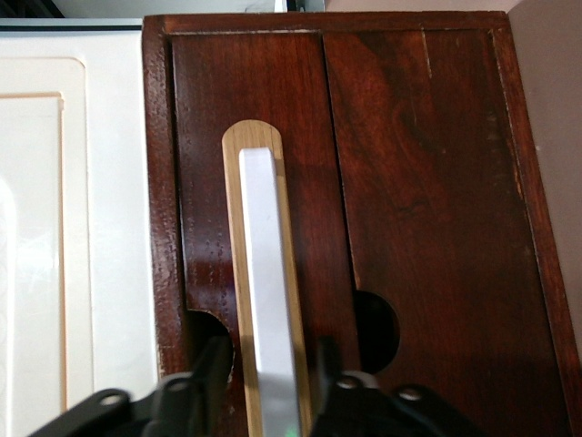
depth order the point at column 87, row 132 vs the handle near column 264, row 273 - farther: the point at column 87, row 132
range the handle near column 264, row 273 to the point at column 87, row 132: 112 mm
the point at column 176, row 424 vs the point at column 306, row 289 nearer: the point at column 176, row 424
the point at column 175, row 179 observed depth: 166 mm
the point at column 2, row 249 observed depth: 158 mm
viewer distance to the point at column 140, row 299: 160 mm
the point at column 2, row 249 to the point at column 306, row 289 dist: 139 mm
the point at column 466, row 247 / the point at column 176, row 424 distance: 149 mm
